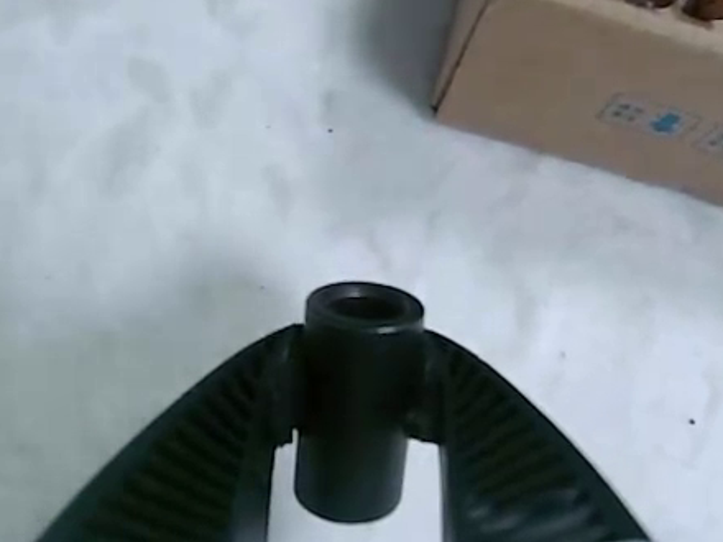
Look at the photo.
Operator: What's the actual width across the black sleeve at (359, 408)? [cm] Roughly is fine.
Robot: 2 centimeters
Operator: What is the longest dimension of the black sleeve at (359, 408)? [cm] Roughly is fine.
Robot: 4 centimeters
